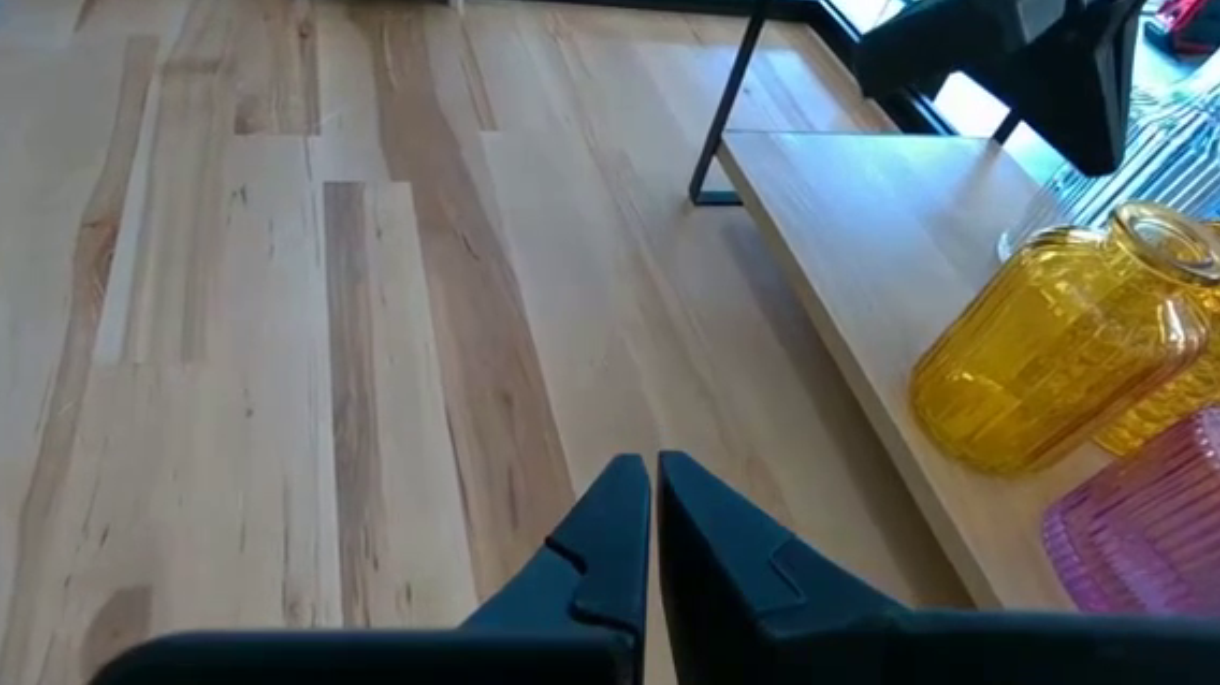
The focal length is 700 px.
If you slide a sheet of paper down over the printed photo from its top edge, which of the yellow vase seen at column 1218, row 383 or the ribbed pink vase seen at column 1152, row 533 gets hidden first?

The yellow vase

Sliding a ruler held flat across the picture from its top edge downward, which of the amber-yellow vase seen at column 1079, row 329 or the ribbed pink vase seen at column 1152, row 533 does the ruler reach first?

The amber-yellow vase

